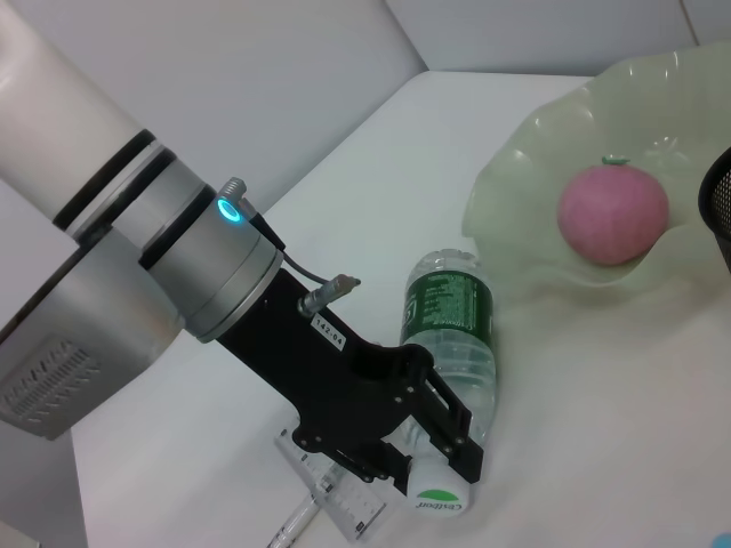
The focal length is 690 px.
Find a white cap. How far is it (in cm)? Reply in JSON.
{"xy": [438, 491], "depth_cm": 34.9}
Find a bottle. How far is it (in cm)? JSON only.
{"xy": [448, 311], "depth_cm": 42.3}
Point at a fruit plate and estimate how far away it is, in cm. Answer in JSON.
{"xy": [656, 111], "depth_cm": 49.2}
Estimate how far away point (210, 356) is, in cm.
67.5
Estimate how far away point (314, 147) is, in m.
0.883
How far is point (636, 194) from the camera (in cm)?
40.2
